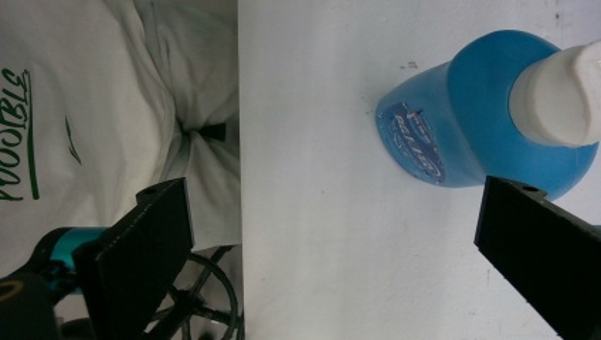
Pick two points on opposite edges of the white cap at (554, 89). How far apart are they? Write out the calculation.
True size: about 3.0 cm
Opposite edges: (554, 54), (554, 145)
Apparent size = 145 - 54 = 91 px
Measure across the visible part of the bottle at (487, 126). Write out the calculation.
True size: about 6.8 cm
Opposite edges: (481, 183), (499, 31)
Apparent size = sqrt((499 - 481)^2 + (183 - 31)^2) = 153 px
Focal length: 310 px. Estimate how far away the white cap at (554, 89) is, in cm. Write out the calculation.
Depth = focal length * true size / apparent size = 310 * 3.0 / 91 = 10.2 cm
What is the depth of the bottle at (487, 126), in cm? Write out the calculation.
Depth = focal length * true size / apparent size = 310 * 6.8 / 153 = 13.8 cm
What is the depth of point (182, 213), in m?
0.093
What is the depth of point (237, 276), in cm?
98.7
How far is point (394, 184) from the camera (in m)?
0.296
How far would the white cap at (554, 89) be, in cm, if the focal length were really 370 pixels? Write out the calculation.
Depth = focal length * true size / apparent size = 370 * 3.0 / 91 = 12.2 cm
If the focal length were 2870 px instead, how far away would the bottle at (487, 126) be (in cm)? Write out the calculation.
Depth = focal length * true size / apparent size = 2870 * 6.8 / 153 = 127.6 cm
